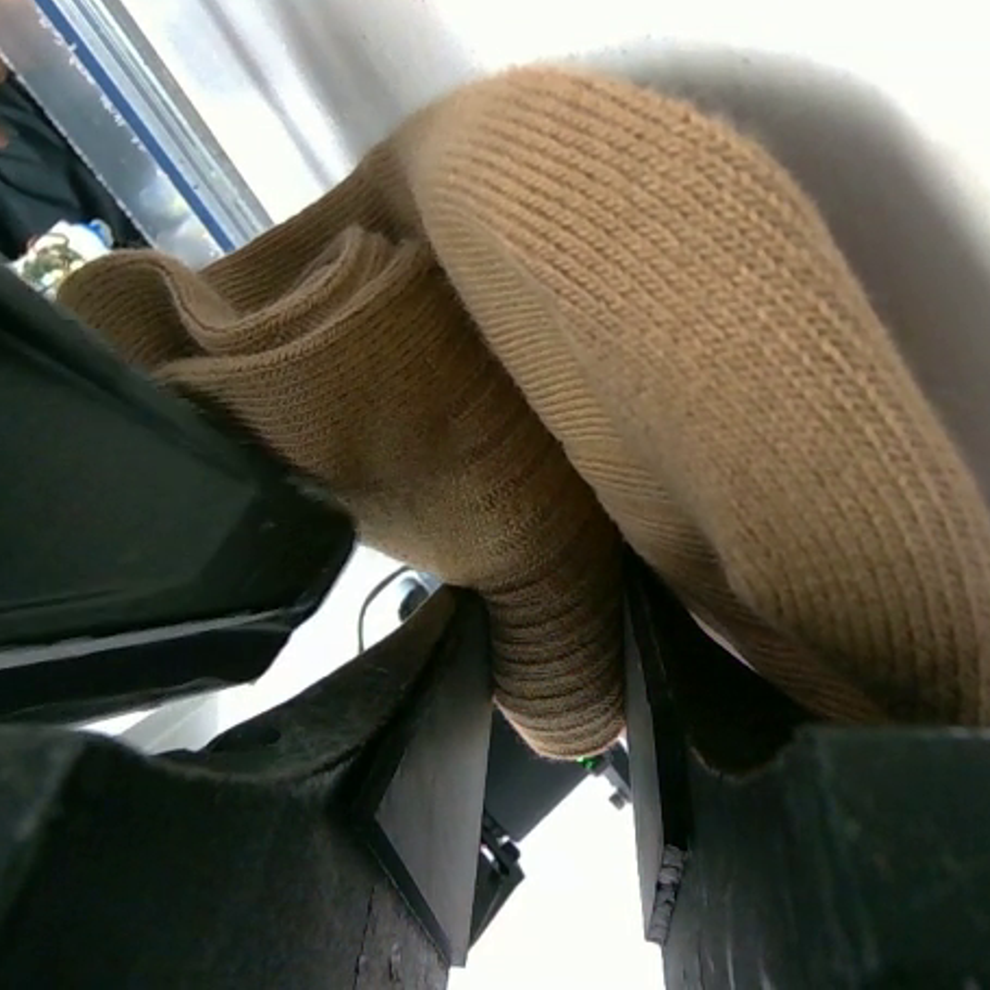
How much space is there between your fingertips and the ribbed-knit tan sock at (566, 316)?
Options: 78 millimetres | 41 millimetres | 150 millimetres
78 millimetres
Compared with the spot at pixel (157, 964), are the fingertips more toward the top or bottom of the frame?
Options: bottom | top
top
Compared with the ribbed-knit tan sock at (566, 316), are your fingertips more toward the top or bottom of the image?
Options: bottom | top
bottom
